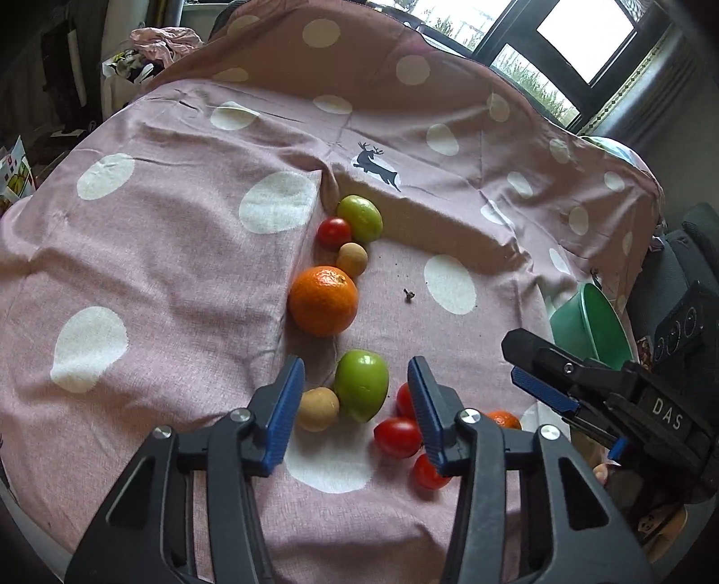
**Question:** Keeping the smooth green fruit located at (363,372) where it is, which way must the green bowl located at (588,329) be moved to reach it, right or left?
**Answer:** Left

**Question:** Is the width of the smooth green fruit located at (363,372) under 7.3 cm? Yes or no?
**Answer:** Yes

